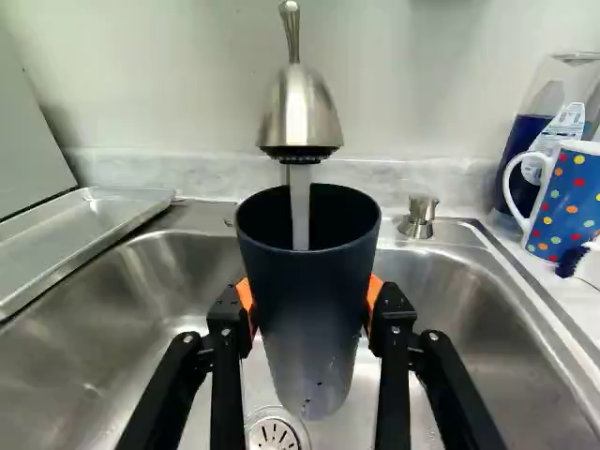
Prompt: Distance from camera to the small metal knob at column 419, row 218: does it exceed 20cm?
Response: Yep.

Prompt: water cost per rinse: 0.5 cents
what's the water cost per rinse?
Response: 0.5 cents

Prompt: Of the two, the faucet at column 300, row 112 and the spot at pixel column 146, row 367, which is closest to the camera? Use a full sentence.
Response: Measured from the camera, the closer of the faucet at column 300, row 112 and the spot at pixel column 146, row 367 is the faucet at column 300, row 112.

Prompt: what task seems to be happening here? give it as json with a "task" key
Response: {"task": "holding a cup under running water"}

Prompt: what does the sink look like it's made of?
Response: stainless steel

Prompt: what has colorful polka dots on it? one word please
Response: mug

